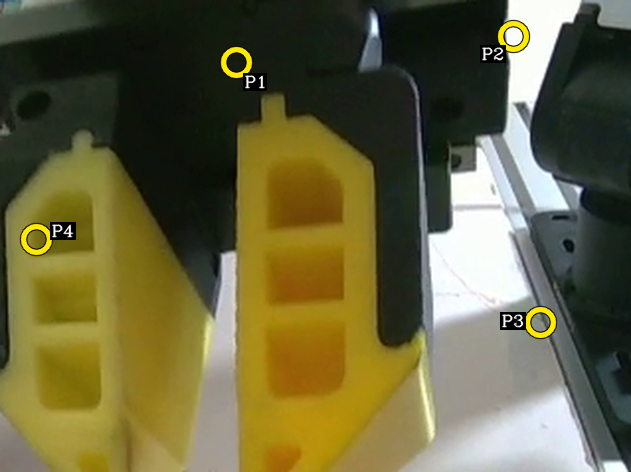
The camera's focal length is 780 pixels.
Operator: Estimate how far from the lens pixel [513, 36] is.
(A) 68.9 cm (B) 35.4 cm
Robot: A
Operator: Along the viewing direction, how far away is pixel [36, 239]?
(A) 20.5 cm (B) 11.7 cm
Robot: B
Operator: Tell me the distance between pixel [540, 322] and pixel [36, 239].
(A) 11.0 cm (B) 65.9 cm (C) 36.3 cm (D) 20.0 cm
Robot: C
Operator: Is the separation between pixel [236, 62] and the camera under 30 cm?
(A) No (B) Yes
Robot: B
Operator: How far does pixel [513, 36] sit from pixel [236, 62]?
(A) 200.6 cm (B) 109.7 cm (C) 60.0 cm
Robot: C
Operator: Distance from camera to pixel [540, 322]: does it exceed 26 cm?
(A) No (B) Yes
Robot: B
